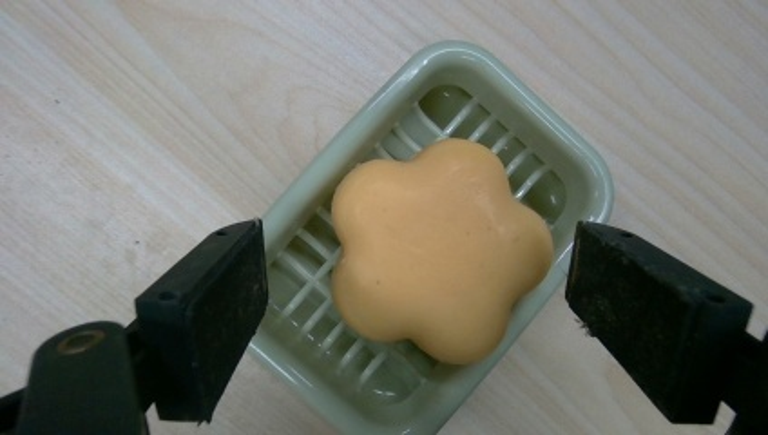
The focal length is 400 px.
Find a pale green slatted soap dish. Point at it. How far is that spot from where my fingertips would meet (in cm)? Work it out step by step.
Where the fingertips would meet: at (414, 240), depth ~ 11.2 cm
Pale green slatted soap dish: at (533, 158), depth ~ 14.2 cm
Forward = object depth - fingertip depth = 14.2 - 11.2 = 3.0 cm
Right of the fingertips ~ 4.5 cm
Down from the fingertips ~ -2.8 cm
Straight-line distance = sqrt(forward**2 + right**2 + down**2) = sqrt(3.0**2 + 4.5**2 + (-2.8)**2) = 6.1 cm
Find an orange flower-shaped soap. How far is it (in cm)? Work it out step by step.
Position in the image: (437, 247)
Opposite edges: (367, 337), (494, 154)
Apparent span = sqrt((494 - 367)**2 + (337 - 154)**2) = 223 px
True span ~ 6.2 cm
Depth = focal length * true span / apparent span = 400 * 6.2 / 223 = 11.1 cm
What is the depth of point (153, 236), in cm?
14.9
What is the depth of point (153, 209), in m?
0.15
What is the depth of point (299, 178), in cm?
12.6
